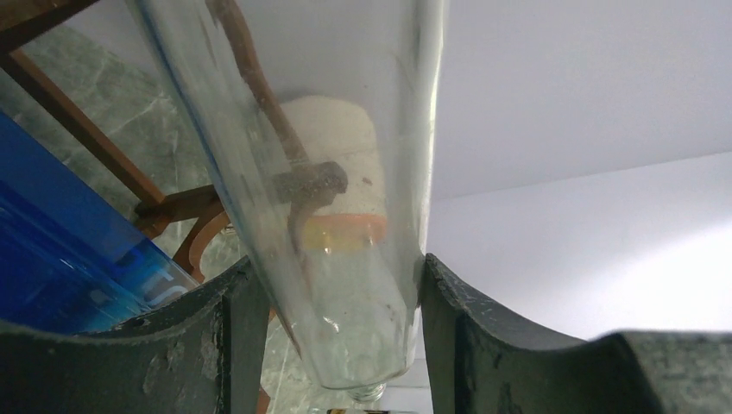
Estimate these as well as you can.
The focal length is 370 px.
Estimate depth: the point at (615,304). About 83.7 centimetres from the camera.
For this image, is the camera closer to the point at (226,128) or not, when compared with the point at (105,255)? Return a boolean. True
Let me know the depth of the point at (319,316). That's 13.7 centimetres.
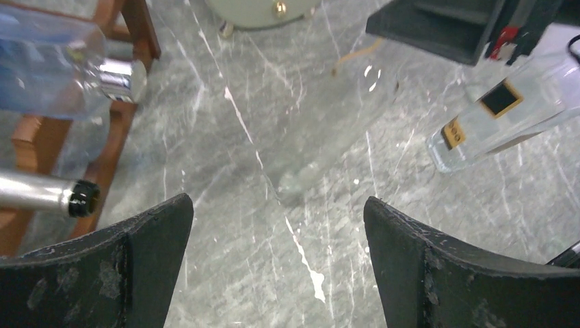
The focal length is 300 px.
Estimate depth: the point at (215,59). About 46.0 centimetres from the camera.
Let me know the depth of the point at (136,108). That's 40.5 centimetres.
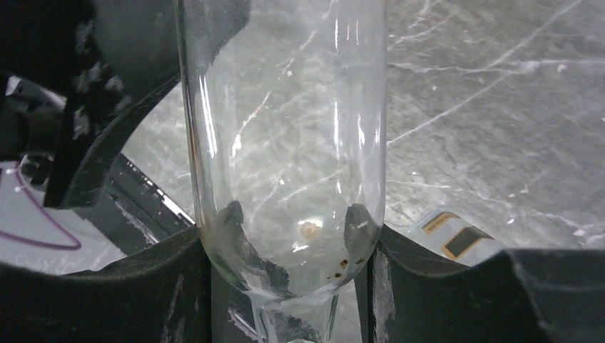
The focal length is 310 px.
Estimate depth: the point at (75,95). About 13.3 centimetres from the camera.
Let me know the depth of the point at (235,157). That's 7.5 centimetres.
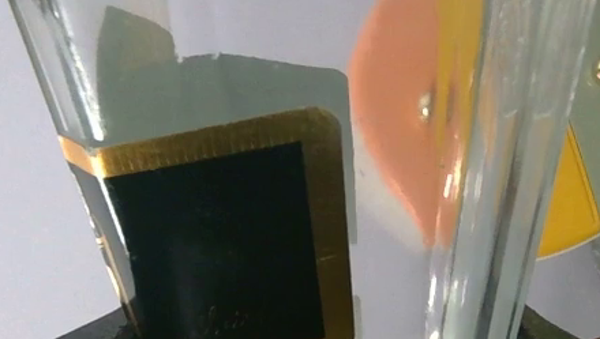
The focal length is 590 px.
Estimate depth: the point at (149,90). About 6.8 centimetres from the camera.
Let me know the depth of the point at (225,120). That's 6.9 centimetres.
